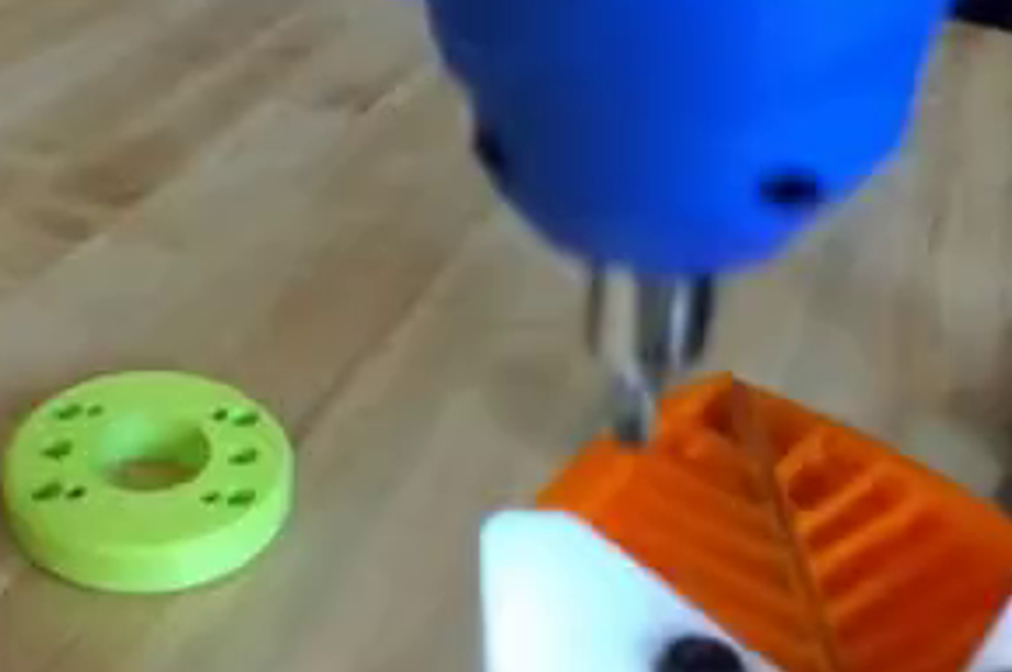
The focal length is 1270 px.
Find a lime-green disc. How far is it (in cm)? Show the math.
Pixel: (148, 460)
Edge pixels: (5, 481), (292, 481)
Apparent size = 292 - 5 = 287 px
Actual size ≈ 8.7 cm
Depth = focal length * actual size / apparent size = 1270 * 8.7 / 287 = 38.5 cm
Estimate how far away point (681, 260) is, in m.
0.102
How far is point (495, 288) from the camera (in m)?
0.543
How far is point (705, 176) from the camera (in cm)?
9.4
